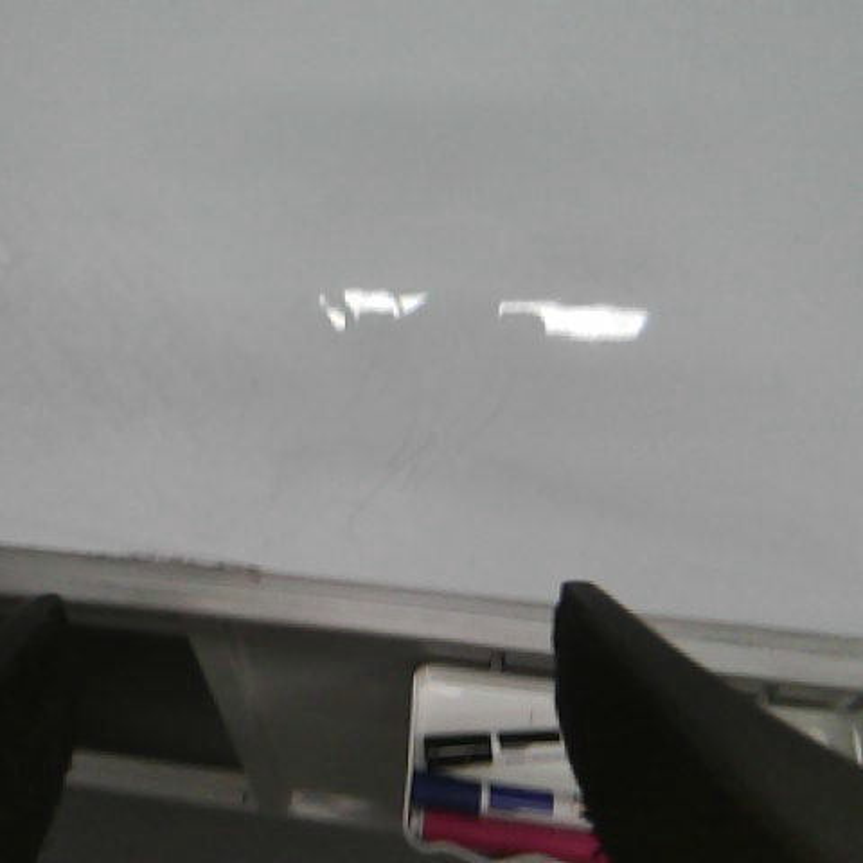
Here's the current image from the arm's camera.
Operator: How far is the tray at 491,791 from me, looking through this camera, in inches?
Robot: 16.0 in.
Operator: Sideways and up-down adjustment to point the claw at the tray at 491,791, in inches?
Robot: Right 3.4 in, then down 9.2 in.
